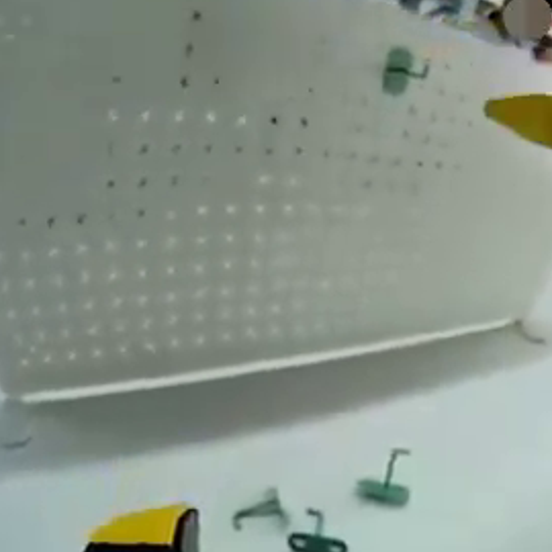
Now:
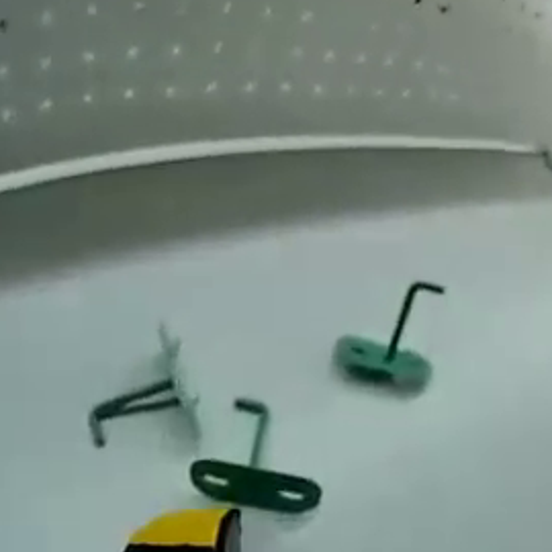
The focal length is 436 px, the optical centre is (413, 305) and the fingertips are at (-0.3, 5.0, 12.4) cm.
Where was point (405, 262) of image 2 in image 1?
[400, 432]
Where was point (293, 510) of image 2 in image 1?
out of view
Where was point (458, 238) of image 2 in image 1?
[441, 409]
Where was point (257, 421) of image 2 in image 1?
[317, 519]
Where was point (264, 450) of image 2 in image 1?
[322, 532]
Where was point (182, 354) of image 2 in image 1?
[278, 488]
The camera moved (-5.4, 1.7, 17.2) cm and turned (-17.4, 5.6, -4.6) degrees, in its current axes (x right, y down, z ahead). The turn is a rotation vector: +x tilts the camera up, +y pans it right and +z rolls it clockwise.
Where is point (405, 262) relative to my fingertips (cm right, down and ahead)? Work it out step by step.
In image 1: (400, 432)
Lens distortion: small
Corrected for the turn = (400, 432) rotated by (17.4, -5.6, 4.6) degrees = (354, 294)
Parallax in x = 354 − 405 = -51 px
Pixels from centre = 354 − 413 = -59 px
Depth = (focal length × move right − pixels from centre × move ahead) ÷ parallax = (436 × (-5.4) − (-59) × 17.2) ÷ (-51) = (-2354.4 − (-1014.8)) ÷ (-51) = -1339.6 ÷ (-51) = 26.3 cm
Right of the camera = (x − centre x) × depth ÷ focal length = (405 − 413) × 26.3 ÷ 436 = -0.5 cm
Down from the camera = (y − centre y) × depth ÷ focal length = (262 − 305) × 26.3 ÷ 436 = -2.6 cm
From the fingertips = (right, down, depth) − fingertips = (-0.5, -2.6, 26.3) − (-0.3, 5.0, 12.4) = (-0.2, -7.6, 13.9) cm
Would closing now pinch that exact spot? no
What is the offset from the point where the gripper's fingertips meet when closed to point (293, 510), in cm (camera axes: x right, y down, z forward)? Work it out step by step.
In image 1: out of view, so can't triangulate
Estimated depth ≈ 13.3 cm
Right of the camera ≈ -4.1 cm
Down from the camera ≈ 7.0 cm
From the fingertips = (right, down, depth) − fingertips = (-4.1, 7.0, 13.3) − (-0.3, 5.0, 12.4) = (-3.8, 2.0, 0.9) cm
Would closing now pinch that exact spot? no
